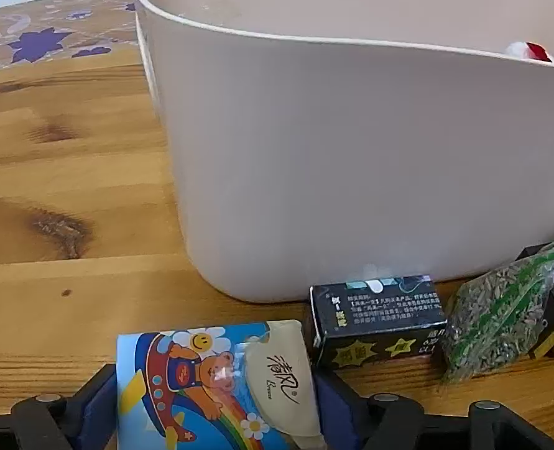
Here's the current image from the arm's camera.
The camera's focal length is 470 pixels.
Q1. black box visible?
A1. Yes.

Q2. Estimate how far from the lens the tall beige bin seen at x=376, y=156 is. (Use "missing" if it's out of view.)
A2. 126 mm.

